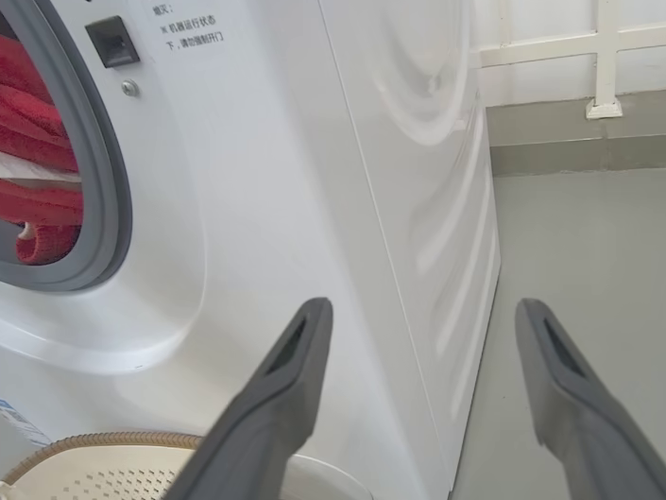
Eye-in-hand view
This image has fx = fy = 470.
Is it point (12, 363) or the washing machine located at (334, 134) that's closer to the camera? The washing machine located at (334, 134)
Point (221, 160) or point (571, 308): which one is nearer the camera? Point (221, 160)
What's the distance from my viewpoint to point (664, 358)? 18.6 in
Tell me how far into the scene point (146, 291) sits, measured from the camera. 14.2 in
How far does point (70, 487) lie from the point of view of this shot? 19.7 in
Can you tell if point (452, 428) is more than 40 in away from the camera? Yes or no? No
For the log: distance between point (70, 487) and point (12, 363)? 5.3 in
